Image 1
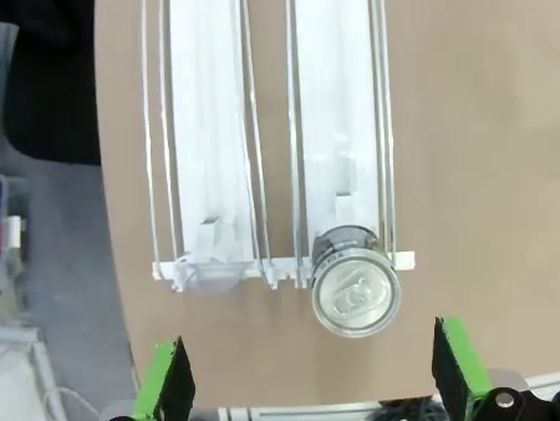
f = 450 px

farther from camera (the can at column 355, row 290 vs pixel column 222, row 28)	pixel column 222, row 28
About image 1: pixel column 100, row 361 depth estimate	59.0 inches
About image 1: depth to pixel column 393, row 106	15.5 inches
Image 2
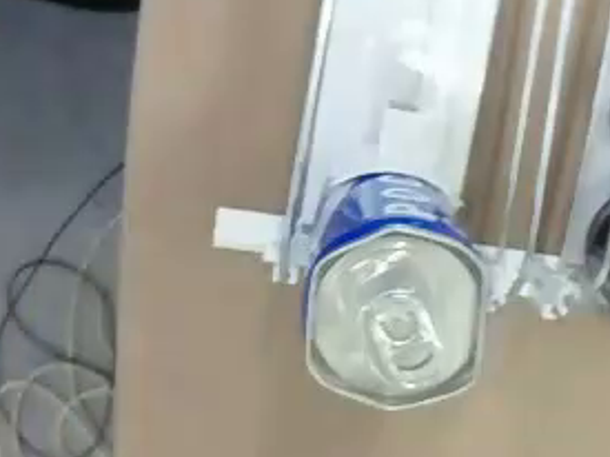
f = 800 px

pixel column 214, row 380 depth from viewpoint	14.8 inches
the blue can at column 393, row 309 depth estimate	8.1 inches
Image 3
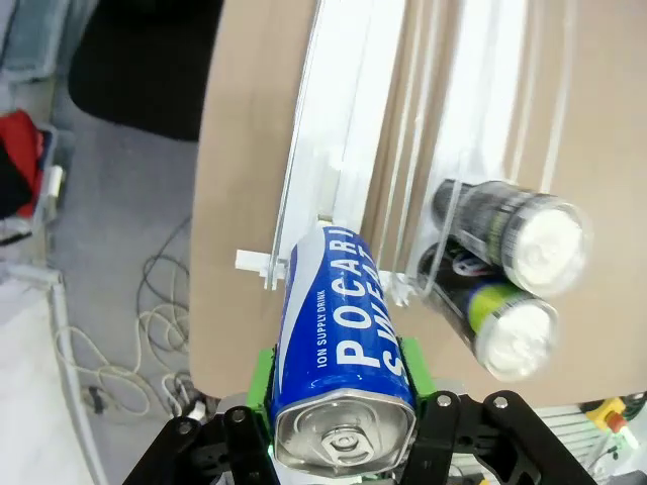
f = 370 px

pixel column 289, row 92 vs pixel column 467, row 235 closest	pixel column 467, row 235
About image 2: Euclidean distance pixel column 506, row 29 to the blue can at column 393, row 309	6.7 inches
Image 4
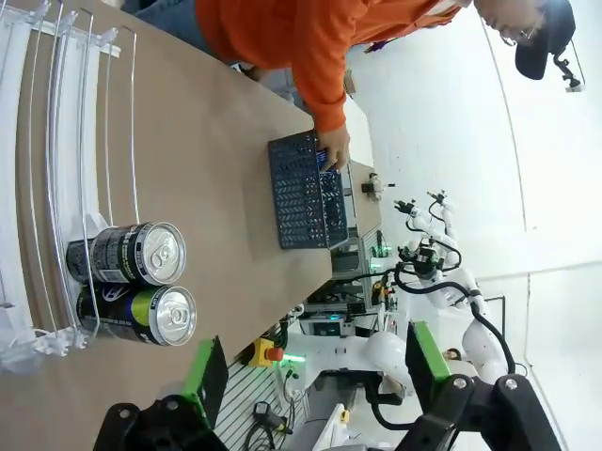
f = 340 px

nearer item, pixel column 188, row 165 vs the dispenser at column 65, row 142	the dispenser at column 65, row 142
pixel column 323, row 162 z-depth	31.7 inches
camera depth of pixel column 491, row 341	36.8 inches
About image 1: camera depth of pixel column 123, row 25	15.7 inches
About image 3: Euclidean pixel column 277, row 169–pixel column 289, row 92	2.6 inches
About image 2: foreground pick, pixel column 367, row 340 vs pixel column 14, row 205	pixel column 367, row 340
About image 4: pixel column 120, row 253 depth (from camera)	10.6 inches
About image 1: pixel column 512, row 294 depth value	16.3 inches
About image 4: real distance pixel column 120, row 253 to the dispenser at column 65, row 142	6.8 inches
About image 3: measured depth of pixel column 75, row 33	39.9 inches
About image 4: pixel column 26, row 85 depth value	10.4 inches
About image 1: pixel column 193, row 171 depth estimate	16.2 inches
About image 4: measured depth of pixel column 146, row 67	17.8 inches
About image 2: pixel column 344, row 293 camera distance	8.2 inches
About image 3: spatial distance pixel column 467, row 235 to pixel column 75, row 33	61.1 inches
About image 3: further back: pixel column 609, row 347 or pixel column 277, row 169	pixel column 609, row 347
